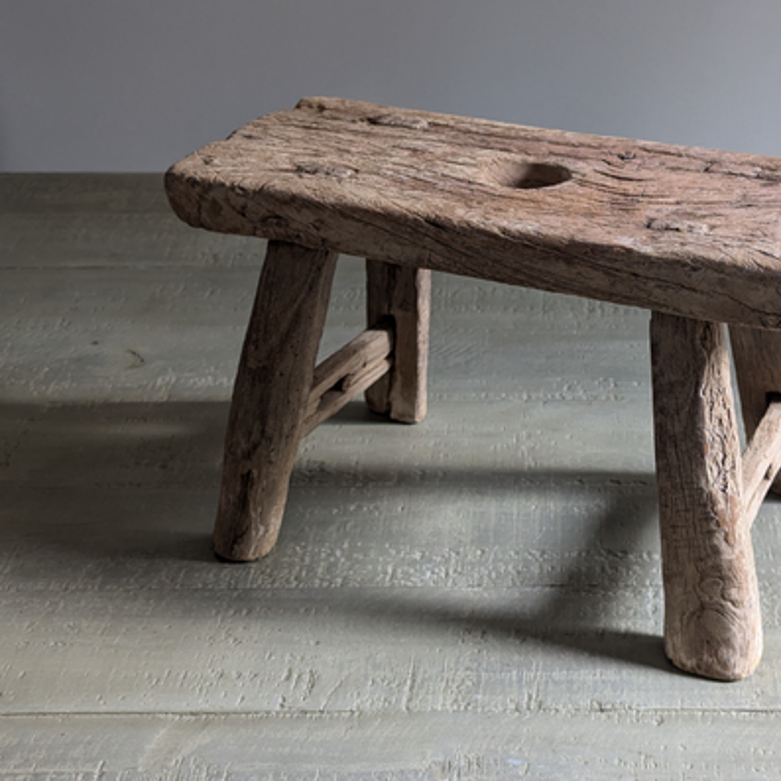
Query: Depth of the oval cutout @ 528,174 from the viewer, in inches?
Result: approx. 44.3 inches
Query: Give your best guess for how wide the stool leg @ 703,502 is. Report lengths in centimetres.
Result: approx. 4.5 centimetres
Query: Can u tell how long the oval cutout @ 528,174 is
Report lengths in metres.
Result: approx. 0.052 metres
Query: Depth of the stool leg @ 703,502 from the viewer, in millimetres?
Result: approx. 1014 millimetres
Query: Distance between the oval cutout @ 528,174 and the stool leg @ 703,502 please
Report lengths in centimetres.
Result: approx. 23.4 centimetres
